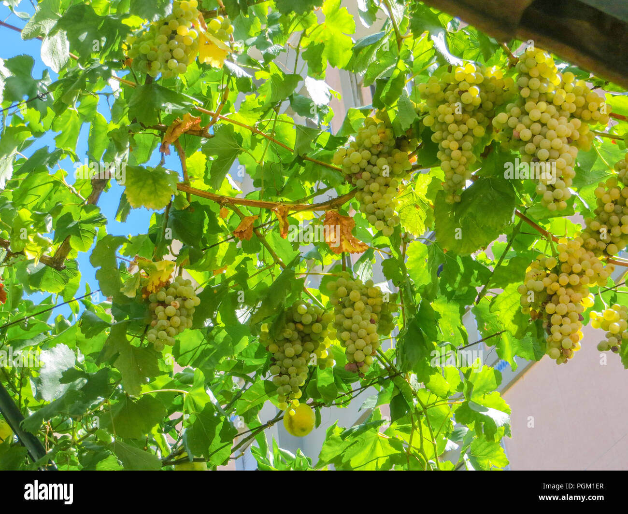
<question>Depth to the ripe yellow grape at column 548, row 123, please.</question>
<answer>Approximately 101 centimetres.</answer>
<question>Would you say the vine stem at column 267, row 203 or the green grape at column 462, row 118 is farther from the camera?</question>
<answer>The vine stem.</answer>
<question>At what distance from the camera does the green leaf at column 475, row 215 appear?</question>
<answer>Approximately 116 centimetres.</answer>
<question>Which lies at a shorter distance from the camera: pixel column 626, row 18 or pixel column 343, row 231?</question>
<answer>Pixel column 626, row 18.</answer>
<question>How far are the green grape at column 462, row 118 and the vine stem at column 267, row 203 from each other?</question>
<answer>Approximately 32 centimetres.</answer>
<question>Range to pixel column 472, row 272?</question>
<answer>Approximately 141 centimetres.</answer>
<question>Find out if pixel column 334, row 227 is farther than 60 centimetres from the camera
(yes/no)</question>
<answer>Yes.</answer>
